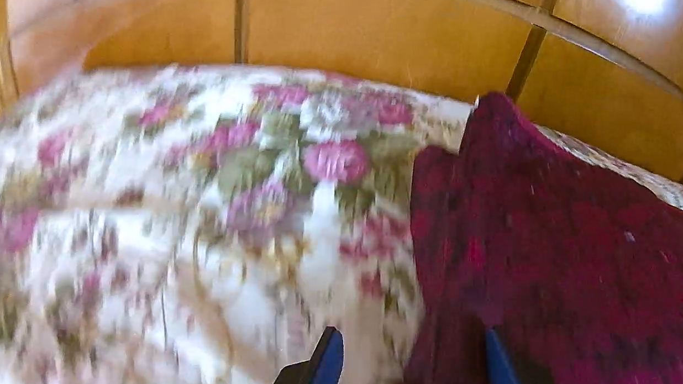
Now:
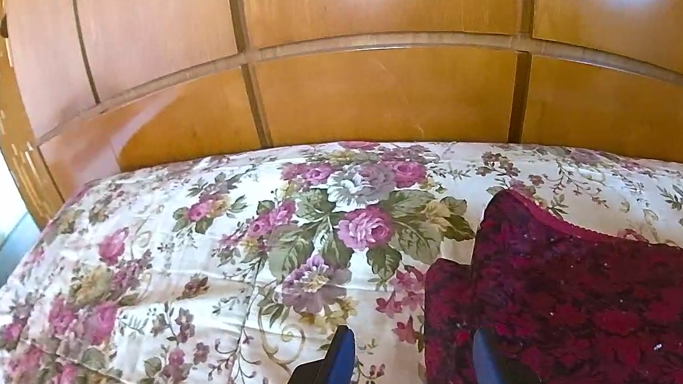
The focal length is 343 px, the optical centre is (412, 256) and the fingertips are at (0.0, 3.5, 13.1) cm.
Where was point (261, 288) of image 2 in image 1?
[204, 210]
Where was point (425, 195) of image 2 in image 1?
[410, 140]
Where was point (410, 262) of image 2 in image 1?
[384, 205]
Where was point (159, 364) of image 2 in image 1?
[72, 288]
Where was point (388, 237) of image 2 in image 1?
[362, 176]
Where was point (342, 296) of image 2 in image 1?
[299, 234]
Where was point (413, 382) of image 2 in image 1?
[375, 348]
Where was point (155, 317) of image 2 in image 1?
[76, 232]
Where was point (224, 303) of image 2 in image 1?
[157, 223]
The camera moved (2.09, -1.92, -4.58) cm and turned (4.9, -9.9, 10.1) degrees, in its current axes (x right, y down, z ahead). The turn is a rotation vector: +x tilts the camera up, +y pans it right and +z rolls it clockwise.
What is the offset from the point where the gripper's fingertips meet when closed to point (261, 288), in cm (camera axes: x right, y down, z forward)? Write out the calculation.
Match in image 1: (204, 210)
Lens distortion: too large to triangulate
Depth ≈ 28.3 cm
Right of the camera ≈ -13.4 cm
Down from the camera ≈ 2.8 cm
From the fingertips = (right, down, depth) − fingertips = (-13.4, 2.8, 28.3) − (0.0, 3.5, 13.1) = (-13.4, -0.7, 15.2) cm
Between the fingers? no
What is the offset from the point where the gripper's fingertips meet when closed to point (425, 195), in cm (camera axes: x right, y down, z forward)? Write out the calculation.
Match in image 1: (410, 140)
Lens distortion: too large to triangulate
Depth ≈ 35.4 cm
Right of the camera = (x − centre x) × depth / focal length = (425 − 412) × 35.4 / 343 = 1.3 cm
Down from the camera = (y − centre y) × depth / focal length = (195 − 256) × 35.4 / 343 = -6.3 cm
From the fingertips = (right, down, depth) − fingertips = (1.3, -6.3, 35.4) − (0.0, 3.5, 13.1) = (1.3, -9.8, 22.3) cm
Between the fingers? no
